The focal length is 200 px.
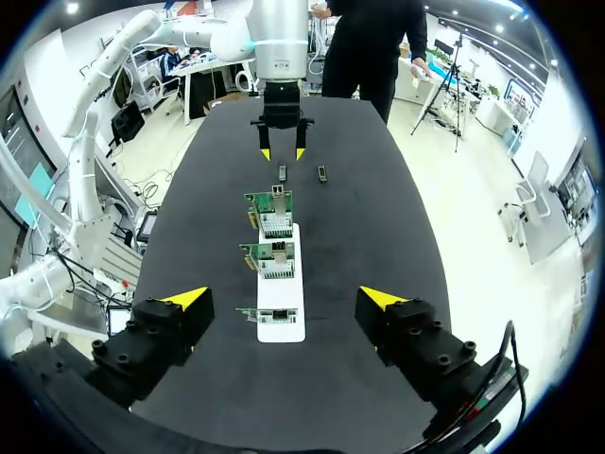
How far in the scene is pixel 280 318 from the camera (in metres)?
0.277

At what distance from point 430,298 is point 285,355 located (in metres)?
0.298

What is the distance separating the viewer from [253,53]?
27.3 cm

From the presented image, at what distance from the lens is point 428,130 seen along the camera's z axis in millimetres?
1947

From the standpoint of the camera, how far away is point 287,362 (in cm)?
27.2

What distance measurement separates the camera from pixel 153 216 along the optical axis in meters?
0.923

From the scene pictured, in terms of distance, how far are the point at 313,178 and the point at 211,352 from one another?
0.434 m

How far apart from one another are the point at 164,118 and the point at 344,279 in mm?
3176

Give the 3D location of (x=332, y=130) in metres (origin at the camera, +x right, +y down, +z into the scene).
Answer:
(0.130, -0.281, 0.574)

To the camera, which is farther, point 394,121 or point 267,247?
point 394,121

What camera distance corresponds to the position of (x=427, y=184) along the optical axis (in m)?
1.465

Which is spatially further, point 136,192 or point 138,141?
point 138,141

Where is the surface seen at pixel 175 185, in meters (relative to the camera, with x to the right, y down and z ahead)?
(-0.322, -0.097, 0.487)

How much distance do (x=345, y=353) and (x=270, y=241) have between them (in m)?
0.248

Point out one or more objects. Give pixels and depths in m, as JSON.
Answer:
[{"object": "white stand", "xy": [281, 326], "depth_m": 0.305}]

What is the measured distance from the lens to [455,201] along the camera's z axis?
4.471 ft

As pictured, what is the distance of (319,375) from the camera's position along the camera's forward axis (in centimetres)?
25.7

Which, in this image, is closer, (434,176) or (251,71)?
(434,176)
